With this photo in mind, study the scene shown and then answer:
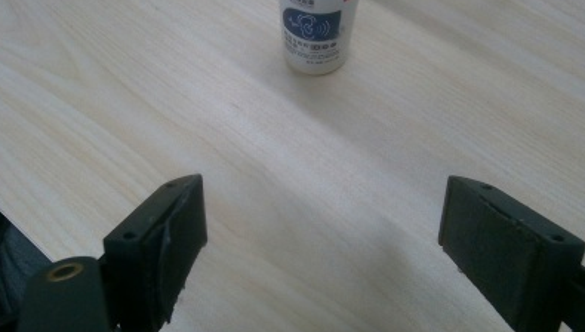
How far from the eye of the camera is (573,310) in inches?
2.41

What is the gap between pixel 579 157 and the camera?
13.4 cm

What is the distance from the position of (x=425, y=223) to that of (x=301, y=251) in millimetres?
50

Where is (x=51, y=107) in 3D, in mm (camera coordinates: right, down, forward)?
(-110, -27, 146)

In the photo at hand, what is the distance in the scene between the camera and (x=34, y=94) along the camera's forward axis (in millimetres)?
149

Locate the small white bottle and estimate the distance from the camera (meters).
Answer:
[316,30], 0.118 meters

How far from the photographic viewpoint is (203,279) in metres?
0.121

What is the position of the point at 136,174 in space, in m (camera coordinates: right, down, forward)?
(-0.065, 0.003, 0.135)

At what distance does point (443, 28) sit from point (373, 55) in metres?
0.038

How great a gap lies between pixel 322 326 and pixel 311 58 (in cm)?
10.4

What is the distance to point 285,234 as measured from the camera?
0.412 ft

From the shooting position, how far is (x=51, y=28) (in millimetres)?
161

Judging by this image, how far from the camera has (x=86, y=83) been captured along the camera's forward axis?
0.492 ft

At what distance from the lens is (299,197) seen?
130mm

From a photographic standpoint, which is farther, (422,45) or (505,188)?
(422,45)

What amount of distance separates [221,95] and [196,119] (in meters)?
0.016

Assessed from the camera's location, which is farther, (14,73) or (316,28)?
(14,73)

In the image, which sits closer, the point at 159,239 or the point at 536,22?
the point at 159,239
